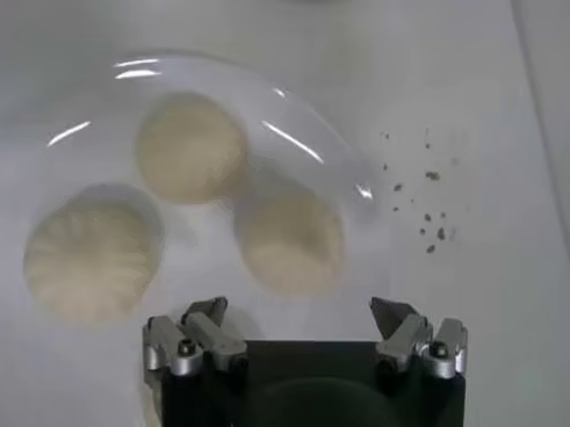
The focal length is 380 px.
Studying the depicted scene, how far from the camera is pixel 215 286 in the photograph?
0.294 meters

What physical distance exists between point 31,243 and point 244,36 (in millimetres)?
239

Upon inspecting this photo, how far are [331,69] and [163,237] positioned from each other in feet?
0.707

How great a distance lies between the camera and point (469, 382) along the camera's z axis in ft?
1.116

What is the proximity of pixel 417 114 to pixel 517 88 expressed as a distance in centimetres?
13.5

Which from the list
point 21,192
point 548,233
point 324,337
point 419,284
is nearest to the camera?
point 21,192

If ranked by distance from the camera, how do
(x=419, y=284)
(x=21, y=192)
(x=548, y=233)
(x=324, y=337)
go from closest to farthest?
(x=21, y=192), (x=324, y=337), (x=419, y=284), (x=548, y=233)

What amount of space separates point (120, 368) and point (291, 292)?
13.7 cm

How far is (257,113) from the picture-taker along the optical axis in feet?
1.023

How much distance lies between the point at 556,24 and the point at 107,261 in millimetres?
491

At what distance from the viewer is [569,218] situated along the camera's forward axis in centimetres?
39.5

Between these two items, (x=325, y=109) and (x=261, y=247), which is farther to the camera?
(x=325, y=109)

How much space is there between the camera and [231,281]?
0.298 meters

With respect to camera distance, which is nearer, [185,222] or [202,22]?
[185,222]

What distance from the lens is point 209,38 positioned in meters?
0.329

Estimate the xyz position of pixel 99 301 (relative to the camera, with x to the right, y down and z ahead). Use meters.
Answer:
(-0.131, 0.062, 0.265)

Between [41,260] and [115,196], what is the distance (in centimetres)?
6.6

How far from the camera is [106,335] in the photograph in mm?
268

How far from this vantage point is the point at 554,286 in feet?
1.249

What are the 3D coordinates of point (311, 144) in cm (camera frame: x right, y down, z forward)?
(2.2, -5.8, 32.2)

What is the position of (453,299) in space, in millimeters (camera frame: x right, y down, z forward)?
(155, 80, 350)

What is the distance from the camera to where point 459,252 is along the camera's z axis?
0.360 m
